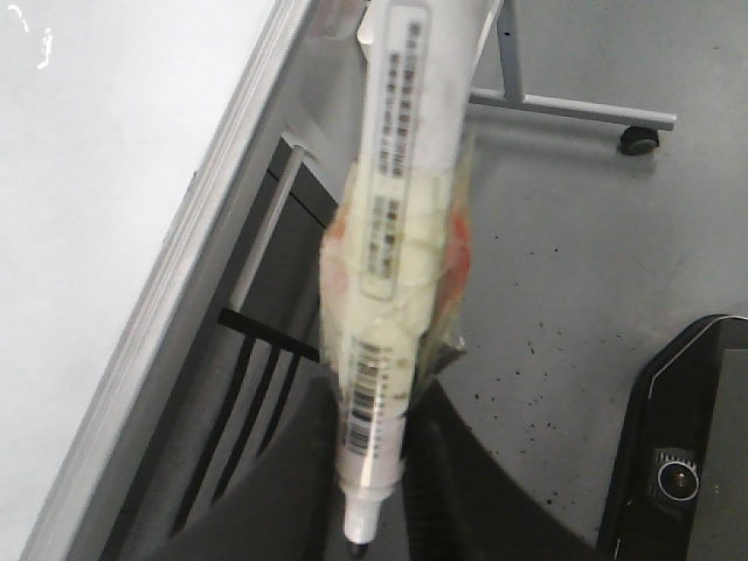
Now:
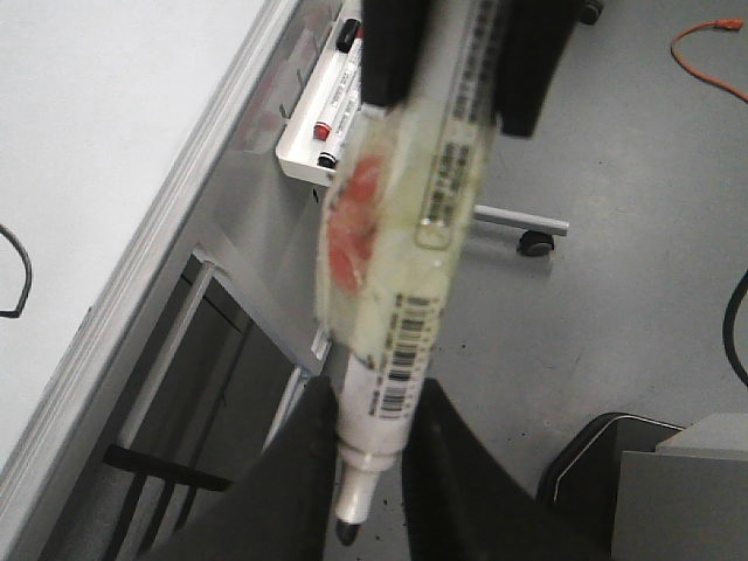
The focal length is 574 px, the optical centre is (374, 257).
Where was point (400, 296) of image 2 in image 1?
moved
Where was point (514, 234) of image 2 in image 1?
[615, 131]
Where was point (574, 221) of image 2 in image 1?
[683, 113]
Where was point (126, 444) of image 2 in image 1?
[237, 309]
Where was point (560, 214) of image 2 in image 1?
[667, 106]
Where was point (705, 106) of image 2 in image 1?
out of view
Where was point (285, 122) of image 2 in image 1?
[366, 4]
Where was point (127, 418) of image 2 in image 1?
[235, 286]
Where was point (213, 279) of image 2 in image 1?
[302, 165]
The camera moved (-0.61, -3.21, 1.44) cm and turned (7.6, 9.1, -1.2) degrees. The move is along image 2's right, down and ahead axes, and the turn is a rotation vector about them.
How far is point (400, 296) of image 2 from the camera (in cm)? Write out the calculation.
In image 1: it moved, so can't triangulate
Depth ~ 9.1 cm
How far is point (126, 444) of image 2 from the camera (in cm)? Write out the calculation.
In image 1: (237, 309)
Lens distortion: small
With the camera's turn undone = (237, 309) rotated by (-7.6, -9.1, 1.2) degrees = (130, 388)
Shift in y = 388 - 444 = -56 px
Pixels from centre = 388 - 257 = 131 px
Depth = (focal length * move down - pixels from centre * move ahead) / shift = (574 * (-3.21) - 131 * 1.44) / (-56) = (-1842.54 - 188.64) / (-56) = -2031.18 / (-56) = 36.3 cm
